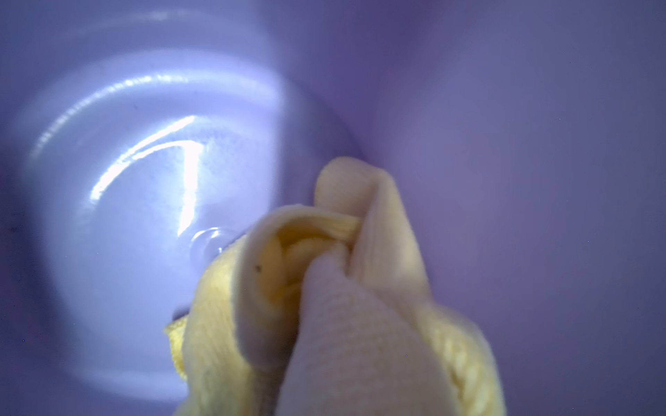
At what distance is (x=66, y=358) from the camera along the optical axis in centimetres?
9.7

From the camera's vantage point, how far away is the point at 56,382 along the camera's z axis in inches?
3.66

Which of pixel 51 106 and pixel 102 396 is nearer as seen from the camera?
pixel 51 106

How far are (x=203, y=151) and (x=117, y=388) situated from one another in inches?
4.13

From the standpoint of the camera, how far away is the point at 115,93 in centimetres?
8.2

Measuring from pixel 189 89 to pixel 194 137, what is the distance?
1.6 cm

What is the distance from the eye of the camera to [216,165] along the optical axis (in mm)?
96

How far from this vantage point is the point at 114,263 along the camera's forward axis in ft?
0.318

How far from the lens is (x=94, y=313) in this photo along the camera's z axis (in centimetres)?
9.9

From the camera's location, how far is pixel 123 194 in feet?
0.300

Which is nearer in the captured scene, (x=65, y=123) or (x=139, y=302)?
(x=65, y=123)

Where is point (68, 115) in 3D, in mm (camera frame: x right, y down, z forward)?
(-87, -28, 79)

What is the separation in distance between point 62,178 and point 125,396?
0.090 m

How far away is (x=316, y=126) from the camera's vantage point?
3.62 inches

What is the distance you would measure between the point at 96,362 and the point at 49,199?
0.223ft

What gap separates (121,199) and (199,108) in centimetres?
4.6

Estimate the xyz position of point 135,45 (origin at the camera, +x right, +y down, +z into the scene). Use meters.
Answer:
(-0.064, -0.049, 0.077)

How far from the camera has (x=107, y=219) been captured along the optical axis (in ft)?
0.302

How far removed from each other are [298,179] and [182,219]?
0.052 metres

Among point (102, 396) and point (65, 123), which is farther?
point (102, 396)

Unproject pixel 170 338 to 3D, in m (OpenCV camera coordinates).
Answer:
(-0.070, 0.056, 0.106)
